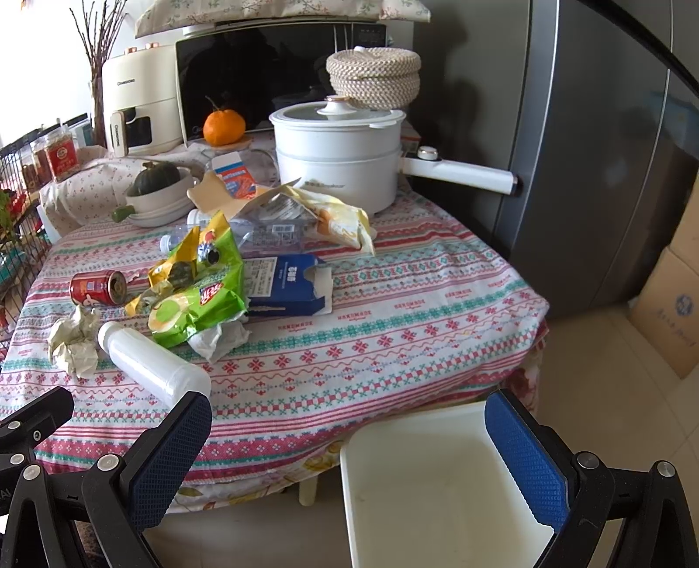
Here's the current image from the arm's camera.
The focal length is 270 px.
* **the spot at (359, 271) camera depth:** 0.43 meters.
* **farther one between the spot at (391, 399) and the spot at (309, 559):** The spot at (309, 559).
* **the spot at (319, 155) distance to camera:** 0.44 meters.
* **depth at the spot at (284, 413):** 0.27 meters.
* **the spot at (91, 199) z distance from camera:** 0.58 meters.
